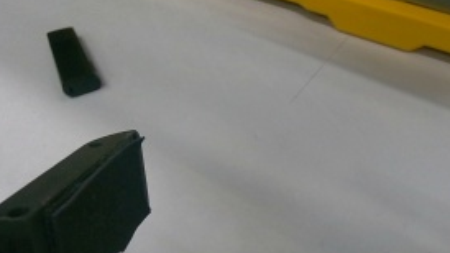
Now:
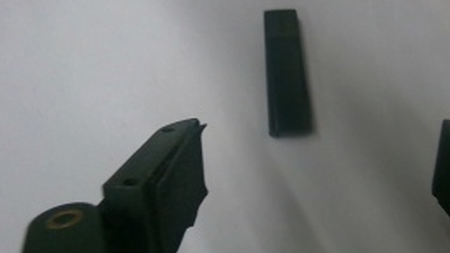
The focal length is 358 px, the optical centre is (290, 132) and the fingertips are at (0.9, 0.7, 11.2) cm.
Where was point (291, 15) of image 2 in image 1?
[69, 31]
